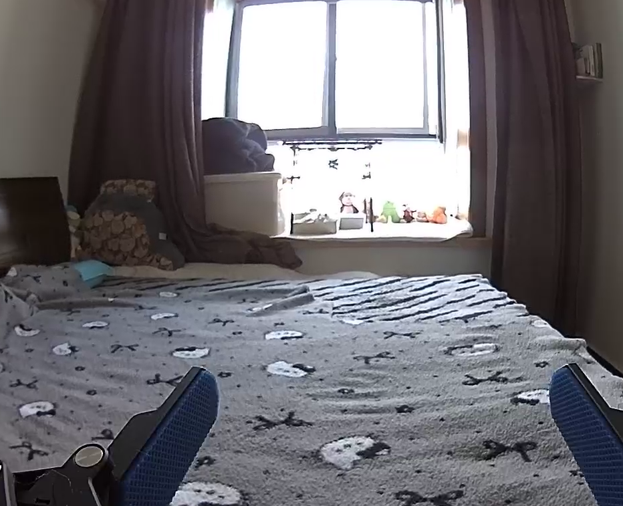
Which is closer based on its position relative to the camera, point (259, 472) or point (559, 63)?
point (259, 472)

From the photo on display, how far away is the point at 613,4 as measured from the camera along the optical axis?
1214mm

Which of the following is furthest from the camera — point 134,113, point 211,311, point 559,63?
point 134,113

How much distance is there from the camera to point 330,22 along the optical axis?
247.3 centimetres

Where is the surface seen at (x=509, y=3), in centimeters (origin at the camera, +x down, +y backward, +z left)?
(-123.9, -157.9, -91.3)

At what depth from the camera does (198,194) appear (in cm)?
194.5

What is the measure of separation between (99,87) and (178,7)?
59.9 centimetres

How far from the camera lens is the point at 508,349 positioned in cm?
79.7

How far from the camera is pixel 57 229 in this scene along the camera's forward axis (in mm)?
1738

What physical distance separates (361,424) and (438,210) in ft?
6.837

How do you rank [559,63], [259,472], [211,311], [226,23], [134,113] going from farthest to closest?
[226,23] > [134,113] > [559,63] > [211,311] > [259,472]

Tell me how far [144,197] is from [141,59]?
0.724m

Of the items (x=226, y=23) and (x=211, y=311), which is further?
(x=226, y=23)

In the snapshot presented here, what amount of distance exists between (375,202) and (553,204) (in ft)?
3.644

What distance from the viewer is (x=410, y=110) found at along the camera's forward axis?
2.534m

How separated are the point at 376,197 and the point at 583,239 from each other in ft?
4.069

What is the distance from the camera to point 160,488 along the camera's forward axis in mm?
83

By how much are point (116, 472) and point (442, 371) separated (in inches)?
30.03

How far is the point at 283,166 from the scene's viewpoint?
7.710 ft

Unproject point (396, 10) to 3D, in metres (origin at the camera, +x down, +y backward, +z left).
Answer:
(-1.663, -2.430, -0.520)

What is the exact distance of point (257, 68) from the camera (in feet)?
8.475

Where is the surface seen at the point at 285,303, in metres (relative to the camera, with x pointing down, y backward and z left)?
(0.152, -1.239, 0.079)

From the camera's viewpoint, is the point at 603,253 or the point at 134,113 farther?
the point at 134,113
